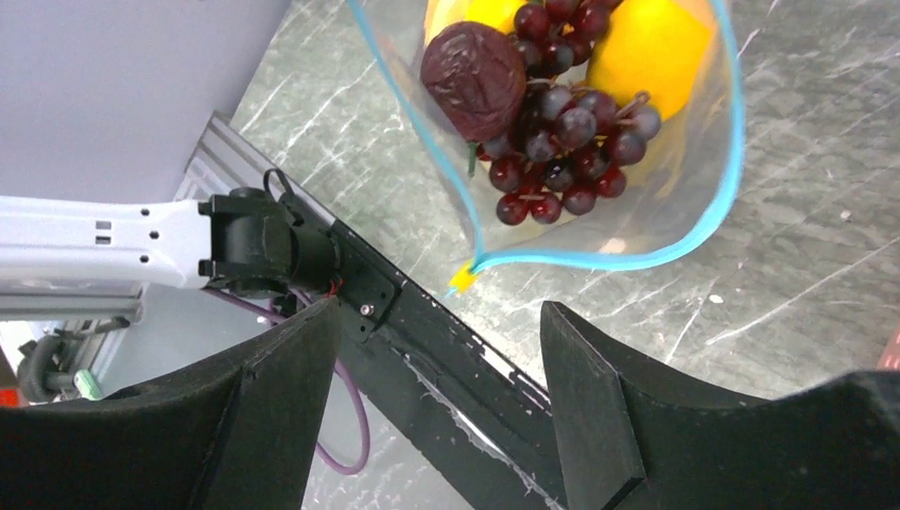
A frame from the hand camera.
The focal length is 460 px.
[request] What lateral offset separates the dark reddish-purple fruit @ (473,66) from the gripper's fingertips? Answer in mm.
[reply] Roughly 13mm to the right.
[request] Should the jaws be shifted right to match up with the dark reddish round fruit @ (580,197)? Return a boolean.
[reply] True
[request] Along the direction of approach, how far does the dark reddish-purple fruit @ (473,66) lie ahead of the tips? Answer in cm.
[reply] 12.5cm along the approach axis.
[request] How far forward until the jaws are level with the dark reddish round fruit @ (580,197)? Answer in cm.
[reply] The dark reddish round fruit @ (580,197): 11.5cm.
